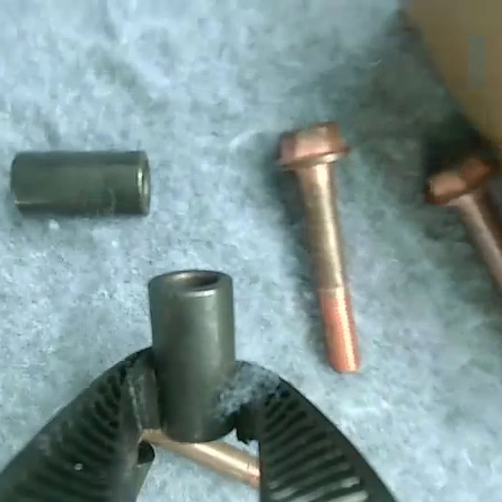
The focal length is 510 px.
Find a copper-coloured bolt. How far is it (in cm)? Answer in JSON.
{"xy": [311, 149], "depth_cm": 13.2}
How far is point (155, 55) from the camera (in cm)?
13.9
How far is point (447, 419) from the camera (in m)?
0.168
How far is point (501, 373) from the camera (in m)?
0.165
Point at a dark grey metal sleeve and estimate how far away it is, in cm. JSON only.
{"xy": [191, 301], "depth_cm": 10.6}
